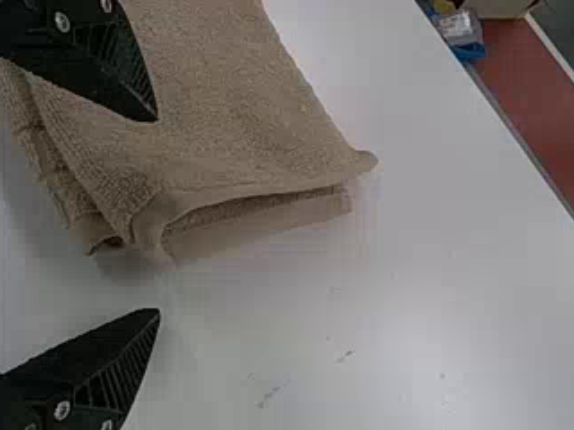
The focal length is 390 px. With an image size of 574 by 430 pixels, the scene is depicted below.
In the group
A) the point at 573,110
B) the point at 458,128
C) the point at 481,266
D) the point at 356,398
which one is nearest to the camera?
the point at 356,398

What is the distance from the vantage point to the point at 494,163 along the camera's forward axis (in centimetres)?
33.5

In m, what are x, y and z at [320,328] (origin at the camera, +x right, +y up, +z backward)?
(0.019, -0.064, -0.219)

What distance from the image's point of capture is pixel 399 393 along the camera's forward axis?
0.716 feet

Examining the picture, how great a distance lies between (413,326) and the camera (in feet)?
0.785

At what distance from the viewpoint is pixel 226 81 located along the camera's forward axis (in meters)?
0.267

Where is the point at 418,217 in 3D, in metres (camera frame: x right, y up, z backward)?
(0.096, -0.002, -0.279)

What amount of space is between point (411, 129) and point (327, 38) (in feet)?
0.353

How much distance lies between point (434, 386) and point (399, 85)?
24.5cm

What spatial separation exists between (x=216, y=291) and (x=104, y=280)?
5.4 cm

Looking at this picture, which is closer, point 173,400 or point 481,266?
point 173,400

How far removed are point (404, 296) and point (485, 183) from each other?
0.142m

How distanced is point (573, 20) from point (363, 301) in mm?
3525

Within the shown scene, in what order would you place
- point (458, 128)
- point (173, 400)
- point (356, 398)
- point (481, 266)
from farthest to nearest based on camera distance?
point (458, 128) > point (481, 266) > point (356, 398) > point (173, 400)

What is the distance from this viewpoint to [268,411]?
193 millimetres

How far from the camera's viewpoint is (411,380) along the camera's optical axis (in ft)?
0.734

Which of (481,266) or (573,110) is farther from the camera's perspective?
(573,110)

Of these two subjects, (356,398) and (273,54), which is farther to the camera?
(273,54)

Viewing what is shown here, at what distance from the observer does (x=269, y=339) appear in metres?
0.208

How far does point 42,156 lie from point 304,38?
219 mm

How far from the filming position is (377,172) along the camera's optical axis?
285mm

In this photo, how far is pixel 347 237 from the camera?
25.2cm

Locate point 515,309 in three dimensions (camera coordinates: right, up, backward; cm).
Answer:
(16.6, -6.9, -27.3)
